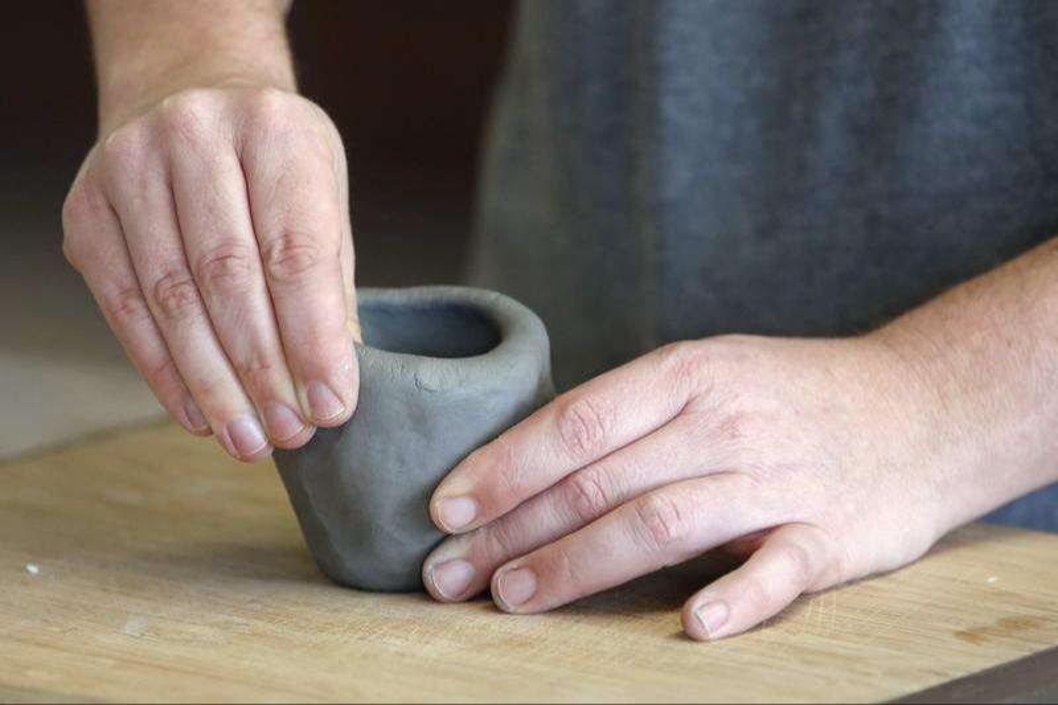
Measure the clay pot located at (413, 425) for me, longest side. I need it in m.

0.104

